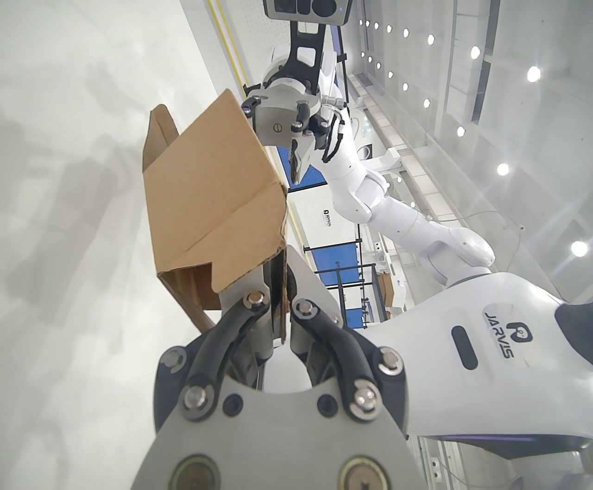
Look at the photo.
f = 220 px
What's the depth of pixel (486,271) in this frame? Answer in inches. approx. 17.9 inches
which one closer to camera, pixel (54,164) or pixel (481,110)? pixel (54,164)
Say which is more distant from the camera: pixel (169,40) or pixel (410,109). pixel (410,109)
Depth of pixel (318,14) from the viewer? Answer in inches. approx. 6.1 inches
Work out how far pixel (359,56) is from the camera's viewpoint. Answer in inches. approx. 241.9 inches
